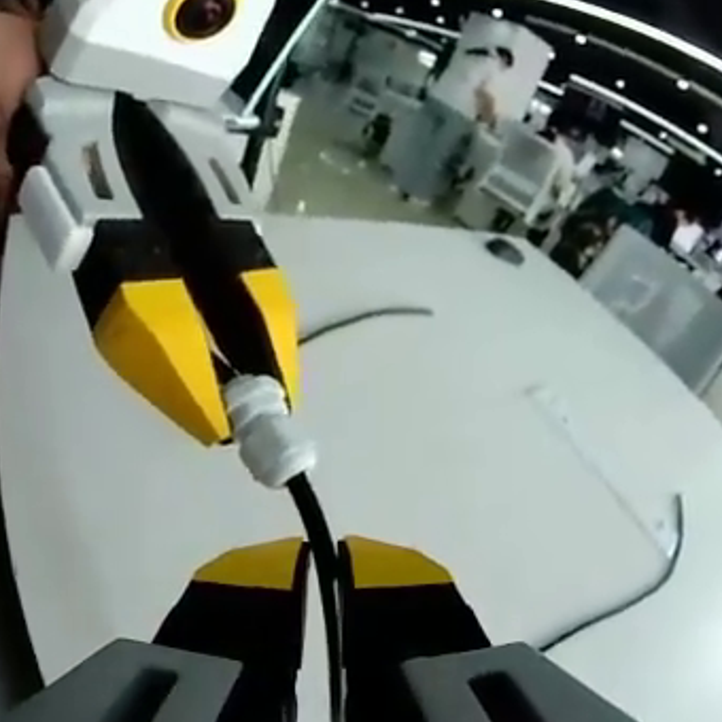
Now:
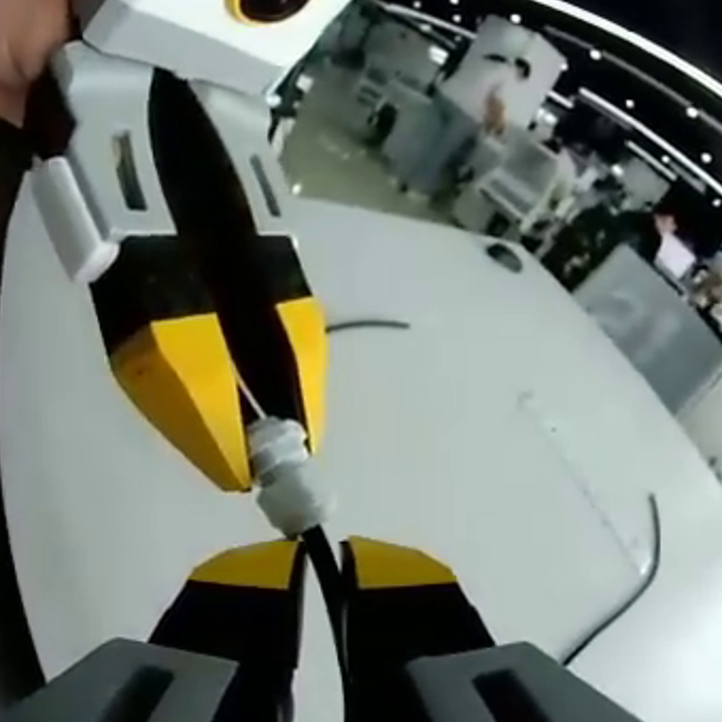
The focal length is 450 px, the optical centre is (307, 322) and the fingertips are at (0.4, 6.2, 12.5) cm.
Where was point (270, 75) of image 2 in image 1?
[217, 87]
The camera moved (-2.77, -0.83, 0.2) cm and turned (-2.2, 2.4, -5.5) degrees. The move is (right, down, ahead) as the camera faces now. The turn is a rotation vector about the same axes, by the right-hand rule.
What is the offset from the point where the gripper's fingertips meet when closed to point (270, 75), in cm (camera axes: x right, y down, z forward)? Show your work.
In image 1: (217, 87)
Lens distortion: too large to triangulate
Estimated depth ≈ 13.6 cm
Right of the camera ≈ -1.3 cm
Down from the camera ≈ -8.4 cm
Offset = (right, down, depth) − fingertips = (-1.3, -8.4, 13.6) − (0.4, 6.2, 12.5) = (-1.7, -14.6, 1.1) cm
Is that point where the fingertips would close? no
